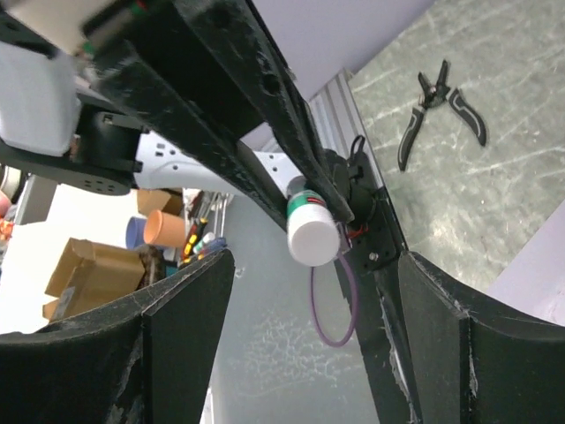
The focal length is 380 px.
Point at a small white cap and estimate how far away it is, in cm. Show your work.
Pixel: (312, 229)
Edge pixels: (313, 203), (313, 266)
Size in pixels = 266 - 203 = 63 px
Real size ≈ 2.7 cm
Distance from the camera = focal length * real size / size in pixels = 380 * 2.7 / 63 = 16.3 cm
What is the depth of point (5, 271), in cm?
217.7
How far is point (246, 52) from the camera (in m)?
0.151
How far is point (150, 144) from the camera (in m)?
0.430
